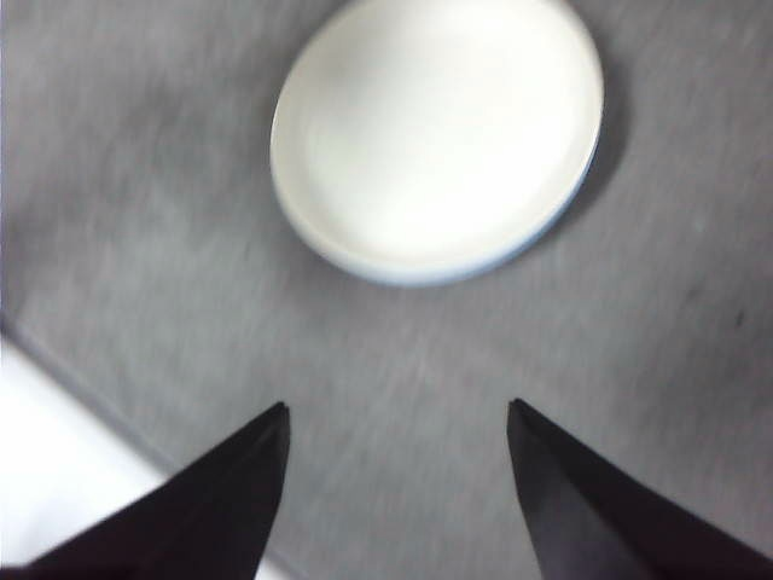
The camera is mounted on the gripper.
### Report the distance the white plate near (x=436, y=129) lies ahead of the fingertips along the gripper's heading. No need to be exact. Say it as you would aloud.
Two hundred sixty-one millimetres.

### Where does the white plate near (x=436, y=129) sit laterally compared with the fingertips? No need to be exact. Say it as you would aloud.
Right: twenty-six millimetres.

